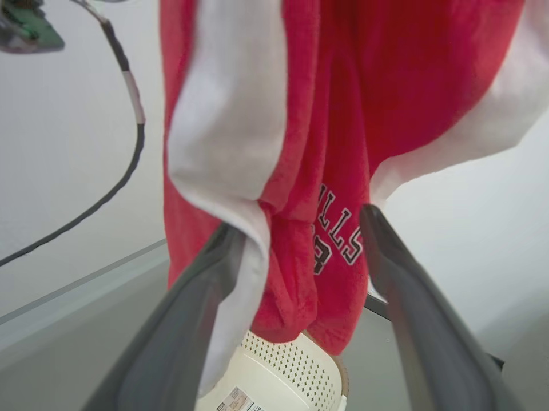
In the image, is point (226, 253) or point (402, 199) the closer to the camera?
point (226, 253)

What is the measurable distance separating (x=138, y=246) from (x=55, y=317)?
233 mm

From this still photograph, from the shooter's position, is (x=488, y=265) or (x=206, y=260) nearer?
(x=206, y=260)

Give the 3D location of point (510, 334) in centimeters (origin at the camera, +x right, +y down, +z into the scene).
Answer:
(47.3, 26.0, 52.5)

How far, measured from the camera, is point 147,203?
0.72 m

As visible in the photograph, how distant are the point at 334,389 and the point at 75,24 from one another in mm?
764

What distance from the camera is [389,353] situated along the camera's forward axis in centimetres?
62.9

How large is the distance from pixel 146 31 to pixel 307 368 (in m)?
0.73

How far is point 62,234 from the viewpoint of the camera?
23.55 inches

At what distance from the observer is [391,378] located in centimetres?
58.2

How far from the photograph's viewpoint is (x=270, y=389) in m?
0.54

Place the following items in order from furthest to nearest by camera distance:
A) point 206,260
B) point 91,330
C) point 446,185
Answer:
point 91,330, point 446,185, point 206,260

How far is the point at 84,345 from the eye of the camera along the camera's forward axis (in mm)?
610

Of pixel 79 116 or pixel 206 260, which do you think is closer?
pixel 206 260

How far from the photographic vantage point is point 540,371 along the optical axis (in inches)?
14.08

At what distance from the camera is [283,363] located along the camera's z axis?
54.3 centimetres

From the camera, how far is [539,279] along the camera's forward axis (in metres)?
0.47

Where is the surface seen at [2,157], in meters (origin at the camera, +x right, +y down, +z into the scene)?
(-0.471, -0.083, 0.490)

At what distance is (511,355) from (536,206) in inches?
10.50

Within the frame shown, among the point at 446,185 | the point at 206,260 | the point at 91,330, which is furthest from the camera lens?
the point at 91,330

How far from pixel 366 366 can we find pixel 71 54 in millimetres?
852

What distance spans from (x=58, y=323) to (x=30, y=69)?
539 millimetres

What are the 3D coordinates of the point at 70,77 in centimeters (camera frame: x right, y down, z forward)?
(-37.3, -23.4, 51.9)
